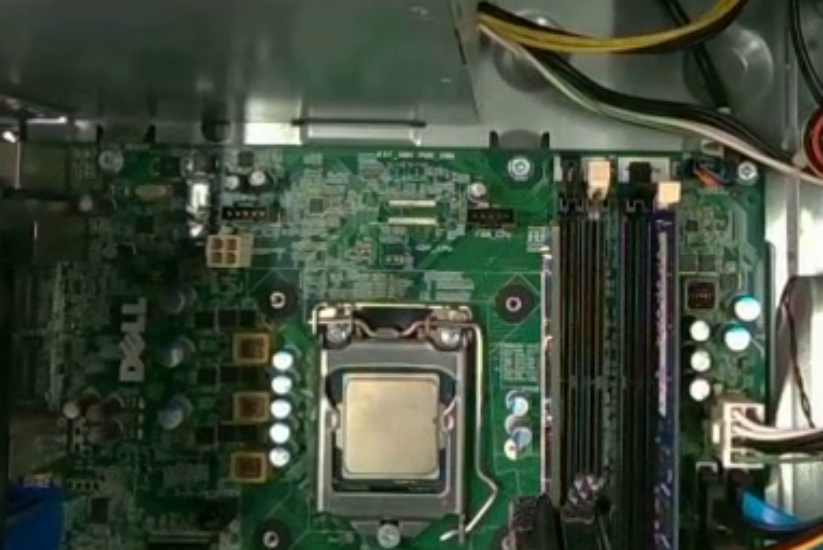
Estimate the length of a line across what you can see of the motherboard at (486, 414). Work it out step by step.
Physical span ≈ 20.6 cm
Edge pixels: (62, 418), (721, 412)
Span in pixels = sqrt((721 - 62)^2 + (418 - 412)^2) = 659 px
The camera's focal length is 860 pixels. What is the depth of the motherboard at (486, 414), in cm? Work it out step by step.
Distance from the camera = focal length * physical span / span in pixels = 860 * 20.6 / 659 = 26.9 cm
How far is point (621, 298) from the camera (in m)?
0.266
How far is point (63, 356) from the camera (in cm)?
27.1
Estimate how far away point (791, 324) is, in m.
0.273
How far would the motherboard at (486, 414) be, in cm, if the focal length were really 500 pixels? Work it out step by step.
Distance from the camera = focal length * physical span / span in pixels = 500 * 20.6 / 659 = 15.6 cm
